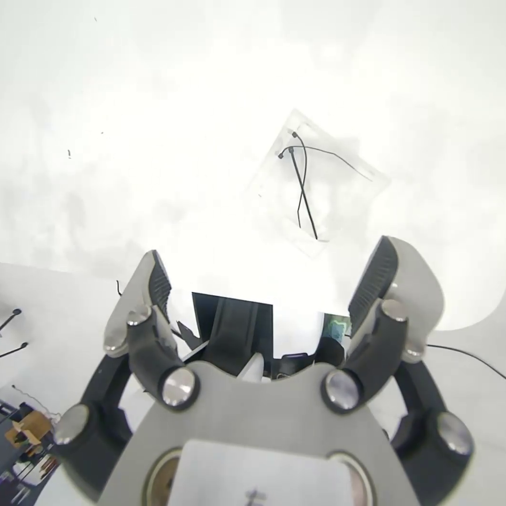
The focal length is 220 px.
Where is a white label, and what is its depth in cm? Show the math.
Pixel: (215, 473)
Edges: (176, 472), (349, 472)
Span in the image = 349 - 176 = 173 px
Physical span ≈ 3.7 cm
Depth = focal length * physical span / span in the image = 220 * 3.7 / 173 = 4.7 cm
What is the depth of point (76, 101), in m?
0.269
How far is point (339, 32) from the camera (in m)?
0.170
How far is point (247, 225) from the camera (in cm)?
26.1
